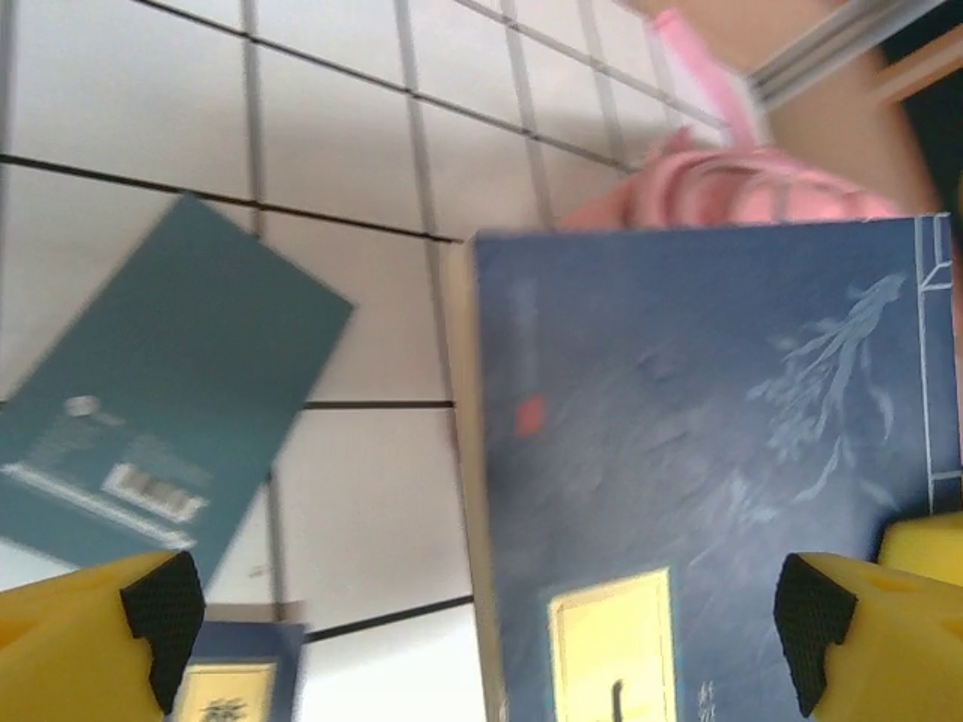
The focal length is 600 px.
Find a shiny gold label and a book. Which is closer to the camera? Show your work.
Shiny gold label: at (613, 665), depth: about 13.4 cm
Book: at (142, 435), depth: about 22.1 cm
Comparison: 13.4 < 22.1
Answer: shiny gold label
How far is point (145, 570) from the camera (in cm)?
8.2
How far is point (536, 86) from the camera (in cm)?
45.4
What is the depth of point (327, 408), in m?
0.282
